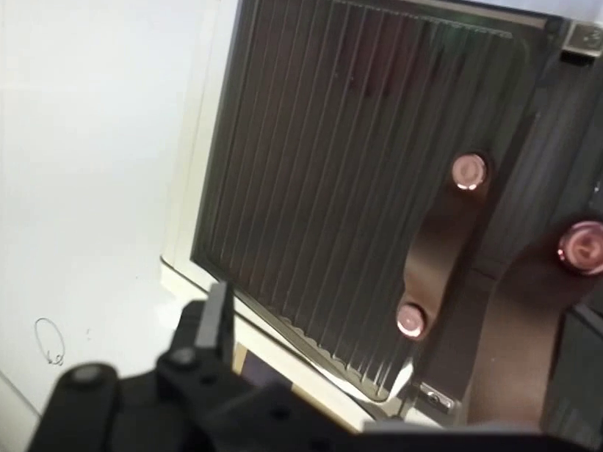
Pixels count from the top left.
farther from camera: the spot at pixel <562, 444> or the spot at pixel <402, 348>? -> The spot at pixel <402, 348>
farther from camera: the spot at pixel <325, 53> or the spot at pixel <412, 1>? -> The spot at pixel <325, 53>
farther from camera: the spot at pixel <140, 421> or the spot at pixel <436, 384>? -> The spot at pixel <436, 384>
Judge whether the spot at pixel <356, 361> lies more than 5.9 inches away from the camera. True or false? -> True
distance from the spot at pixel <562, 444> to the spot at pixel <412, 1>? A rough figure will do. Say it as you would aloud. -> Nine inches
